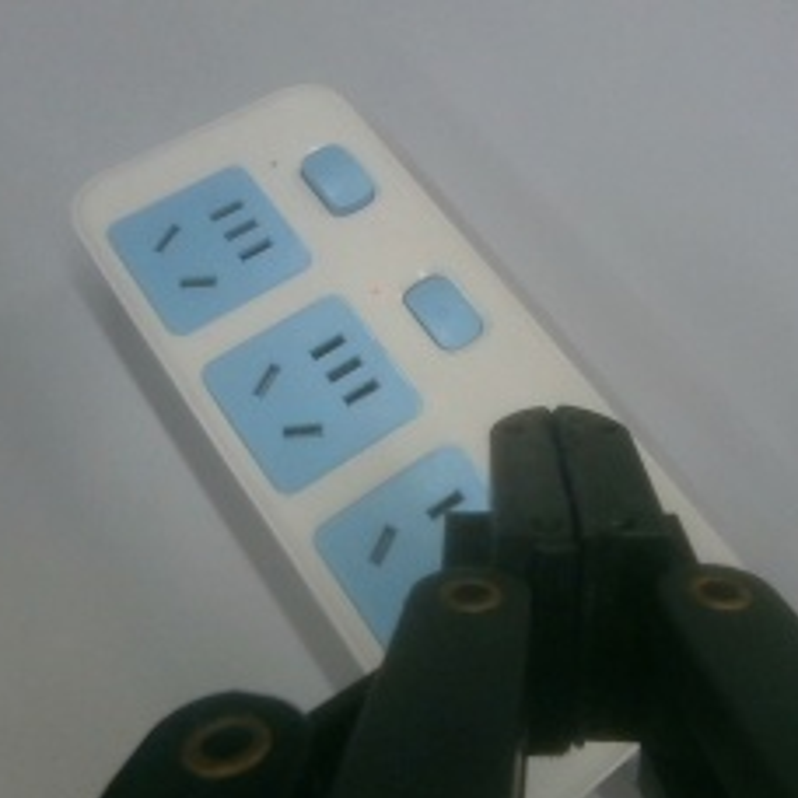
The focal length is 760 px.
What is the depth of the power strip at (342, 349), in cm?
16.3
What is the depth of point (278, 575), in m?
0.170
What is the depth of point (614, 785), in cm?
15.9
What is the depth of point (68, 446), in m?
0.176
